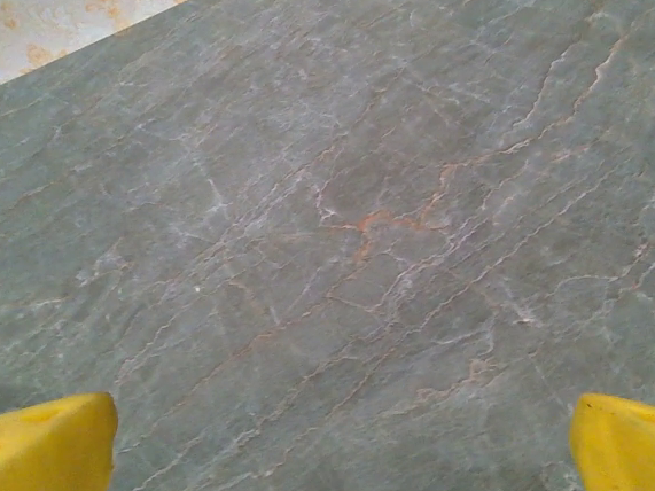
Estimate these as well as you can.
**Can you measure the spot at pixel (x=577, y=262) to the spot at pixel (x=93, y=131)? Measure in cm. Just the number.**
29.5

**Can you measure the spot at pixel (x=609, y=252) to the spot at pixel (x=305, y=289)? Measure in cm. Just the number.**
13.1

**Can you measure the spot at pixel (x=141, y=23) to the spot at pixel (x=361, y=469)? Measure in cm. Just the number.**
35.4

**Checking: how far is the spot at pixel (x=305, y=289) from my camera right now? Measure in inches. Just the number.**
8.1

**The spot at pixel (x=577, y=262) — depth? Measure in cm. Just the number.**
18.3

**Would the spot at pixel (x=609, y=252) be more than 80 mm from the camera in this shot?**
yep

